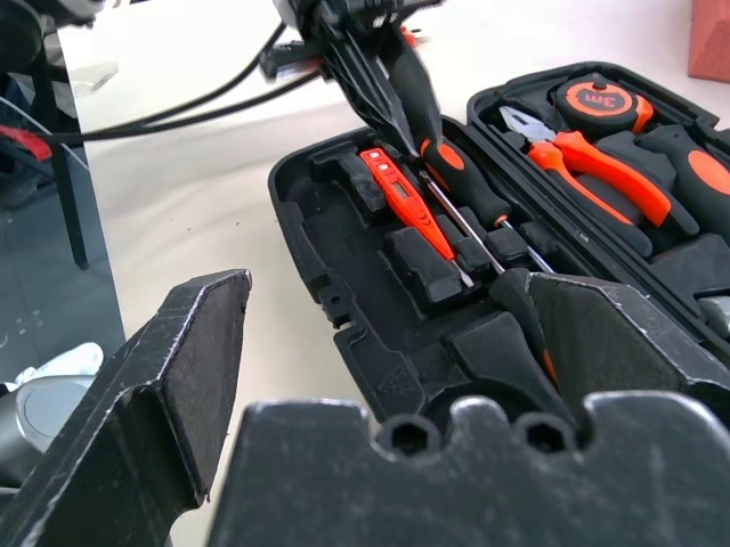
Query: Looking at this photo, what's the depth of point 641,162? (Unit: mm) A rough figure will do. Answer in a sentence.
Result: The photo places point 641,162 at a depth of 278mm.
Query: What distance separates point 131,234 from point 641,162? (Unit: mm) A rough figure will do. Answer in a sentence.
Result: The distance separating point 131,234 and point 641,162 is roughly 326mm.
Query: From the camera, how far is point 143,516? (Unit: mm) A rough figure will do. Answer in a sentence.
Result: The camera depth at point 143,516 is 59mm.
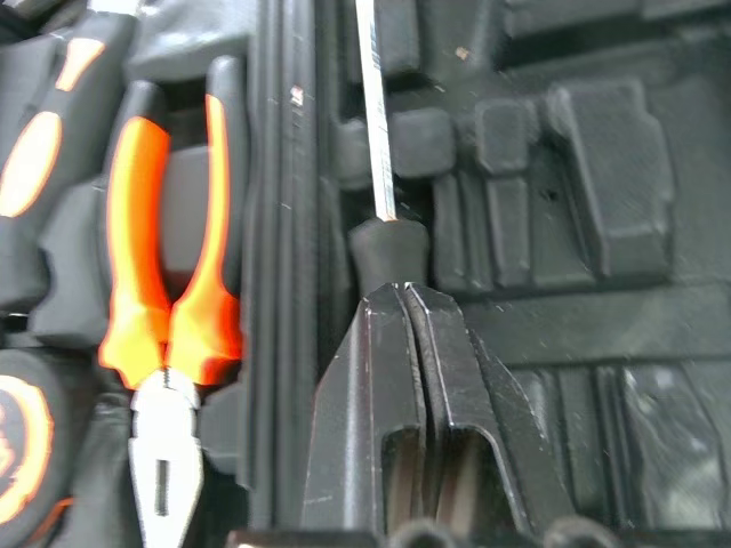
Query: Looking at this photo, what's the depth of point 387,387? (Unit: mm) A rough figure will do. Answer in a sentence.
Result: The photo places point 387,387 at a depth of 63mm.
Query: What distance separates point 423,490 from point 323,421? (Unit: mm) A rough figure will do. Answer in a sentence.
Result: The distance separating point 423,490 and point 323,421 is roughly 17mm.
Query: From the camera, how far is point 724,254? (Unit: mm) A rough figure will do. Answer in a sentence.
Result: The camera depth at point 724,254 is 108mm.
